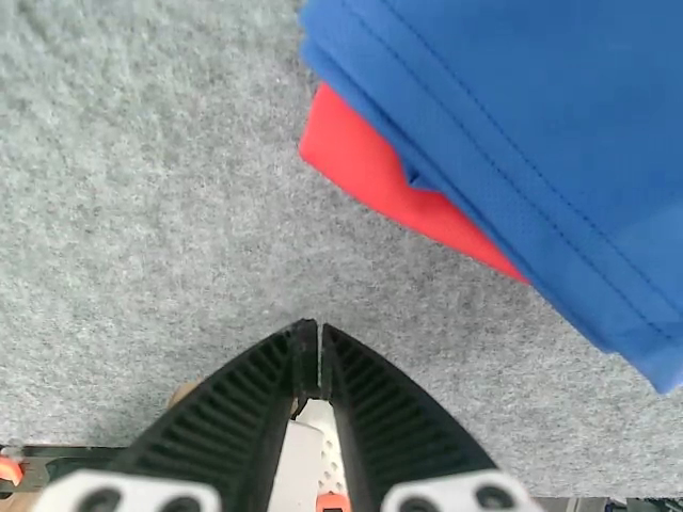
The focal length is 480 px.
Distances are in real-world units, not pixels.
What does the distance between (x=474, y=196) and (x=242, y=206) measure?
0.099m

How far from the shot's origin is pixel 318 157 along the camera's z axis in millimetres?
148

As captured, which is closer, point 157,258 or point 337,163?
point 337,163

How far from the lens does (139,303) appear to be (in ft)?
0.720

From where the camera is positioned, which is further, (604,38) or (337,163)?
(337,163)

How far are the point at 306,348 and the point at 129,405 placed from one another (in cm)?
17.9

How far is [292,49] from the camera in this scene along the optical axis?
0.159 m

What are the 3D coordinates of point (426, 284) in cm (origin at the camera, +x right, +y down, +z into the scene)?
(3.1, 1.2, 20.5)

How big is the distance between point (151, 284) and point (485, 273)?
0.475 ft

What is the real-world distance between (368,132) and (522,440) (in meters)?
0.193

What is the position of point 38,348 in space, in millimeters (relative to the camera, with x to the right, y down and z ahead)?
(-155, 45, 238)

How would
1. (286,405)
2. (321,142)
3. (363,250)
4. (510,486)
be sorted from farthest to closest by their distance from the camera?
(363,250), (321,142), (286,405), (510,486)

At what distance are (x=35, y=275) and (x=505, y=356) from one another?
21.5cm

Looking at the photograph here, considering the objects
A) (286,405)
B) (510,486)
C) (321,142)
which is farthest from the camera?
(321,142)

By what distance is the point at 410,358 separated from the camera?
0.749 ft

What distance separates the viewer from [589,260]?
12.6cm

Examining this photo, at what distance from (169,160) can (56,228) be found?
0.206 feet

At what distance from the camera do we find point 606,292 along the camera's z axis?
0.419 feet

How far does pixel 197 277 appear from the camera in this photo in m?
0.210

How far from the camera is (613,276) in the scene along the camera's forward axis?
0.413 feet

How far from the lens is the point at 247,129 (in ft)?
0.571

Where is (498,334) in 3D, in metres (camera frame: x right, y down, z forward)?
(0.066, 0.035, 0.217)

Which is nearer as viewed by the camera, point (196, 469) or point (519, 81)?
point (196, 469)
